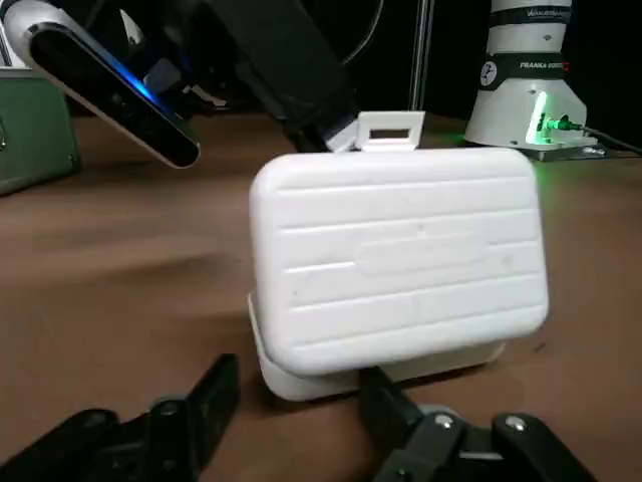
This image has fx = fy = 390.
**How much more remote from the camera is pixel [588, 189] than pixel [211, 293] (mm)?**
217 mm.

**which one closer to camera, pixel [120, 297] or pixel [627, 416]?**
Pixel [627, 416].

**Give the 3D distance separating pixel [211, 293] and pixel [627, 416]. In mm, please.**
205 mm.

